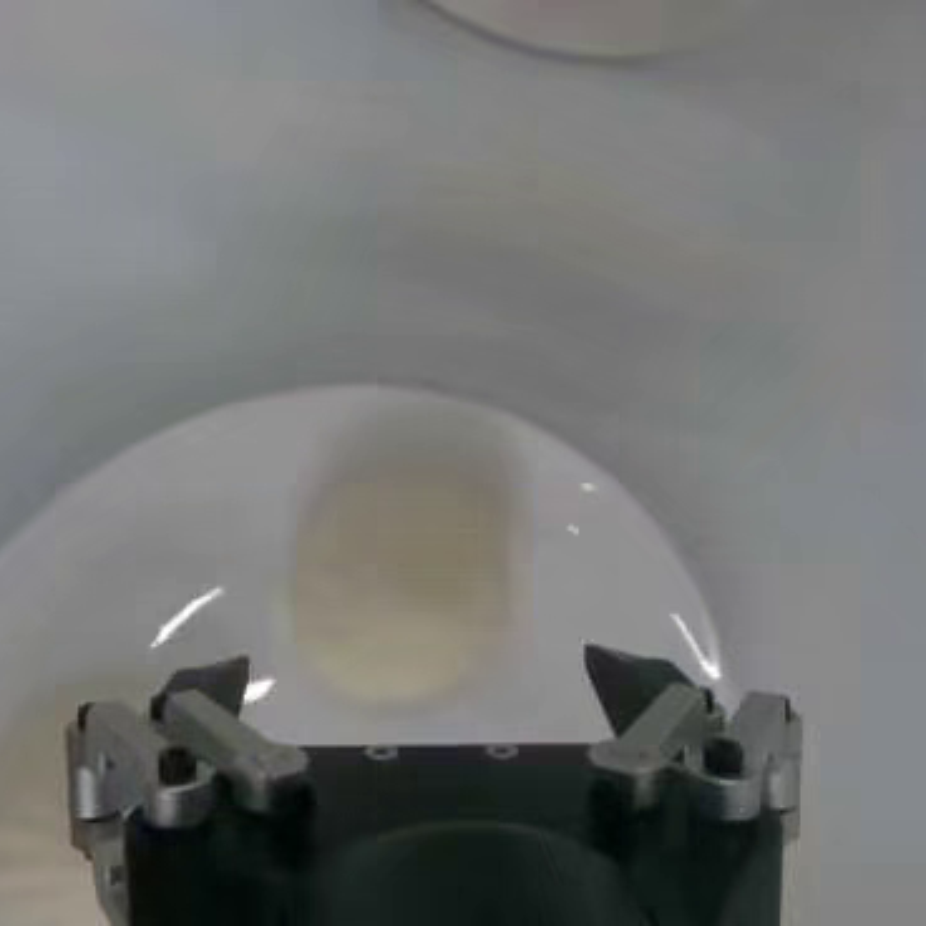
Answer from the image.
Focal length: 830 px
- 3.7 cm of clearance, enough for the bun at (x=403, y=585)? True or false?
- False.
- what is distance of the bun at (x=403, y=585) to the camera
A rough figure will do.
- 0.31 m.
